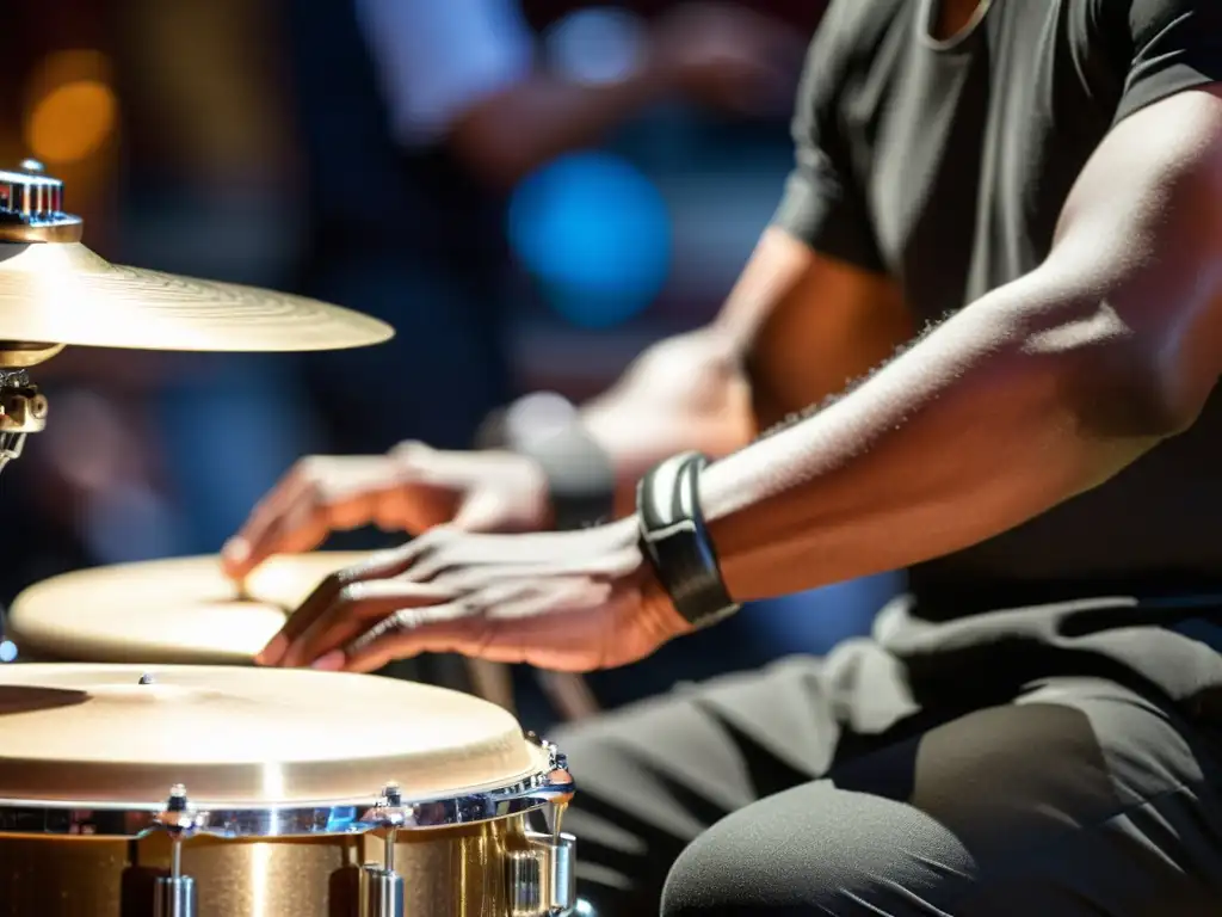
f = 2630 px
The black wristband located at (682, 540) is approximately 3.0 cm in width.
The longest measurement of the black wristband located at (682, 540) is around 7.5 cm.
